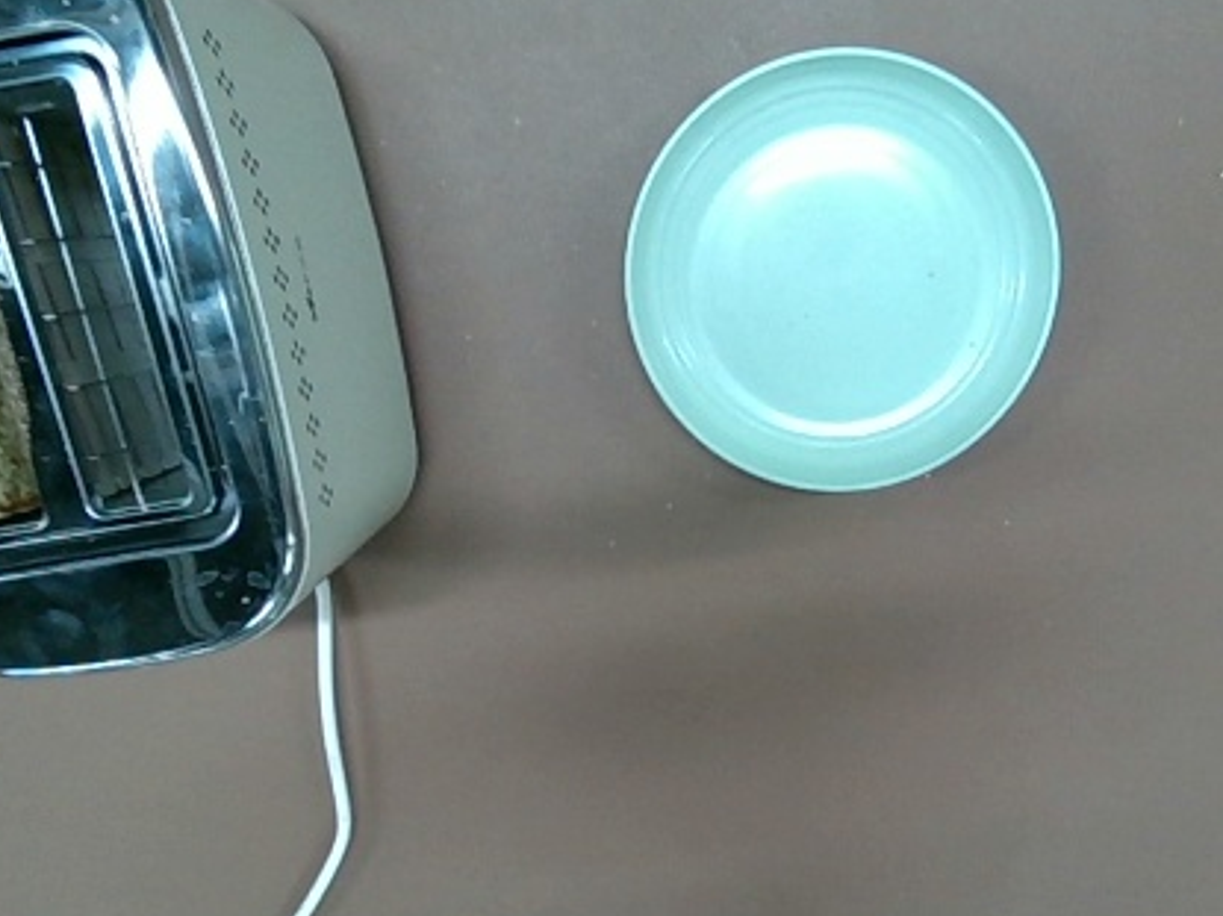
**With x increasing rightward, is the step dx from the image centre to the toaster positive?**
No.

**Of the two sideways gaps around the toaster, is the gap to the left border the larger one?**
No.

